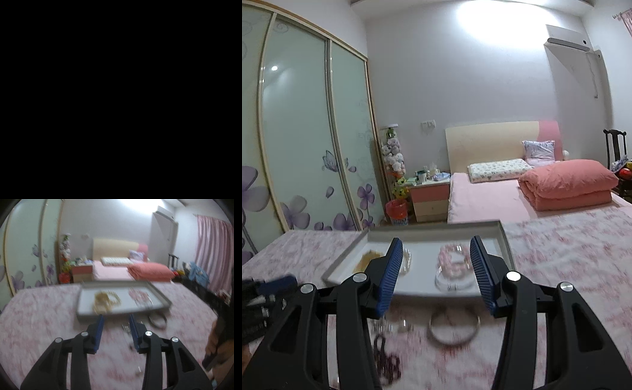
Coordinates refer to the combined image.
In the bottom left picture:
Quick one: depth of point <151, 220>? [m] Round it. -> roughly 1.80 metres
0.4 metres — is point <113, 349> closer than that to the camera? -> yes
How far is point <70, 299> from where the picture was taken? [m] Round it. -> roughly 0.31 metres
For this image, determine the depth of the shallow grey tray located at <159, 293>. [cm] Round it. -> roughly 37 centimetres
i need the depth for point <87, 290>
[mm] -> roughly 371 millimetres
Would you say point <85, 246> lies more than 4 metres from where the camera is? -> no
